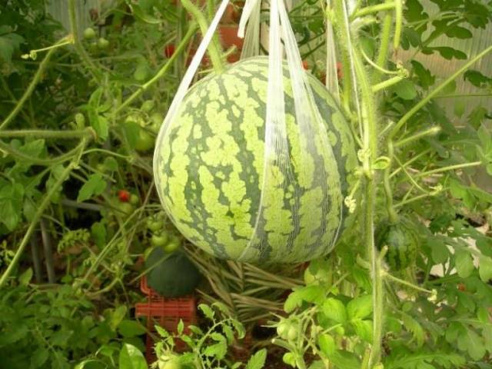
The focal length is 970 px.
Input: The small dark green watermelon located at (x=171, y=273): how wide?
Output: approx. 0.18 m
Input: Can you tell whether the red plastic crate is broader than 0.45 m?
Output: no
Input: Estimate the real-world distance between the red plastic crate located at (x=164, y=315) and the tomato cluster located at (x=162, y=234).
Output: approx. 0.40 m
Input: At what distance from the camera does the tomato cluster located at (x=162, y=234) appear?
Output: approx. 2.97 m
